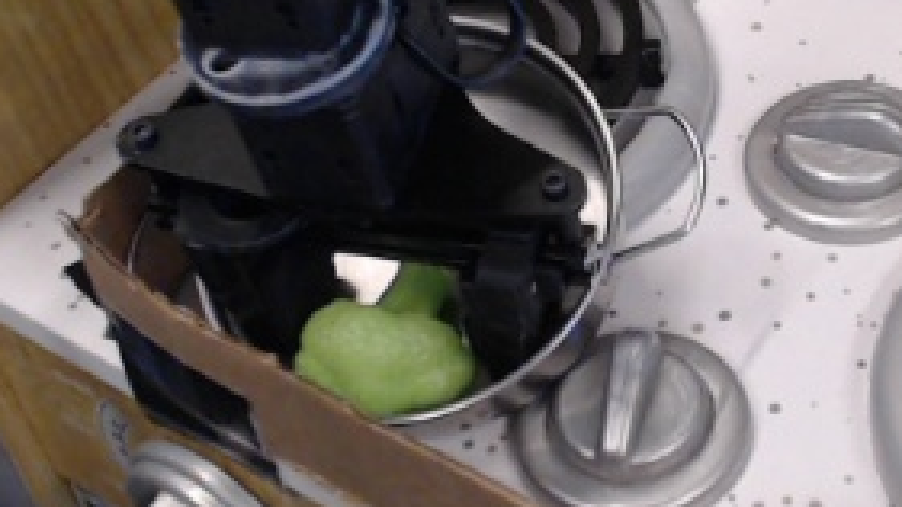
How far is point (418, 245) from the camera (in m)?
0.412
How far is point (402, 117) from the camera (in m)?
0.392
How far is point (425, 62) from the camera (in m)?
0.401
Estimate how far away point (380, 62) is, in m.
0.379
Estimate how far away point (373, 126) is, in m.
0.379
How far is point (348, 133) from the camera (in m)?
0.374
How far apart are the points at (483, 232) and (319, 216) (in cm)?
3.5
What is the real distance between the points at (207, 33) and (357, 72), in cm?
2.8
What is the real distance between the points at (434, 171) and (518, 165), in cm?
1.7
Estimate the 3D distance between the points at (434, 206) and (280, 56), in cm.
5.0
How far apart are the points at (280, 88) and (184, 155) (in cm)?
6.3
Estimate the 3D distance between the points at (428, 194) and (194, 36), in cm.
6.0
